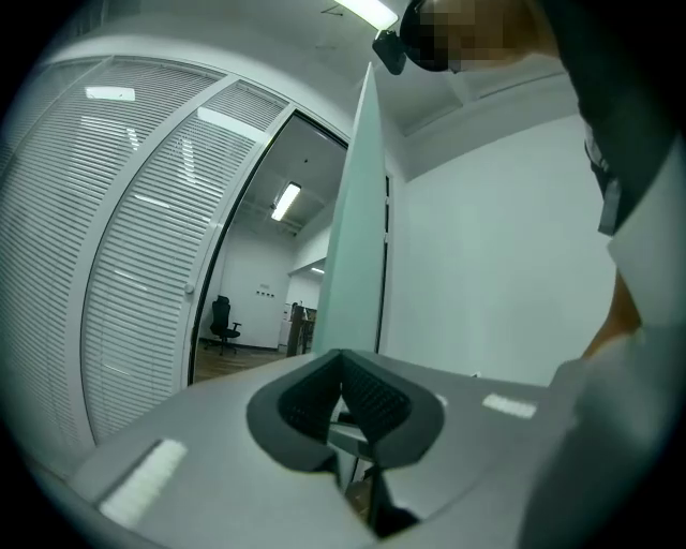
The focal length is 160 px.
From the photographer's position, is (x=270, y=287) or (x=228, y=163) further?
(x=270, y=287)

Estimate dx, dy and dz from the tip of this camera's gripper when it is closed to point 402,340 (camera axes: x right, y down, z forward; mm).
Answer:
(338, 343, 766)

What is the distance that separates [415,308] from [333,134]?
121.0 cm

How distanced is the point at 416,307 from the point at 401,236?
47.3 centimetres

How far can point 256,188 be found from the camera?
2.630 meters

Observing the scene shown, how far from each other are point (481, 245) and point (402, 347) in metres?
0.725

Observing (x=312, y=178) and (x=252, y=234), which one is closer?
(x=312, y=178)

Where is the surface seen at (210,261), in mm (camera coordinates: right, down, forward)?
(-415, -37, 422)

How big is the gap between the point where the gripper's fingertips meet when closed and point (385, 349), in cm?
79.0

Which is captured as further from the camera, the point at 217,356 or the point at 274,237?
the point at 274,237

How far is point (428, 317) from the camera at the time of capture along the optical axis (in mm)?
849

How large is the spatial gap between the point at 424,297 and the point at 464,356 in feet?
1.282

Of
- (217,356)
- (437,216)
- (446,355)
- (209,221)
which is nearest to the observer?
(209,221)

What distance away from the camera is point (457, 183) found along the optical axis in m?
0.864

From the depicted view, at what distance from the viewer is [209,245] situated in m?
0.422

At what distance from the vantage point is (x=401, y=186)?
3.910 feet

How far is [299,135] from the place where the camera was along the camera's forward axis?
1768mm

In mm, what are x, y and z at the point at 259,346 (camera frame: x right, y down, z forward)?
(-1870, 1662, 3209)

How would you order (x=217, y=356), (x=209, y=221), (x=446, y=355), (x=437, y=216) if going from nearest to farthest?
(x=209, y=221)
(x=446, y=355)
(x=437, y=216)
(x=217, y=356)

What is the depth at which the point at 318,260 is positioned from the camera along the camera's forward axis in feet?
8.216

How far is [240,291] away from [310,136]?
3144mm

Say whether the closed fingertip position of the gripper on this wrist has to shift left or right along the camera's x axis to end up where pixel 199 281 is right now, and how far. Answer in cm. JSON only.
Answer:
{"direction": "left", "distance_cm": 44.0}

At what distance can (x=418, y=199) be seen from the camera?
1.102 meters

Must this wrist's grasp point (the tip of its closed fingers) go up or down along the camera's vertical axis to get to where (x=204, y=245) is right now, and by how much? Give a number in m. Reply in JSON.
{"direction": "up", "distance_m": 0.141}

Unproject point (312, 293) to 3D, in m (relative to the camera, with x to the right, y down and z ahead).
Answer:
(-0.765, 0.504, 3.935)

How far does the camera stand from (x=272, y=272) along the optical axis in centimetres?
360.0

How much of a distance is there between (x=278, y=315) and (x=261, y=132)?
11.869 ft
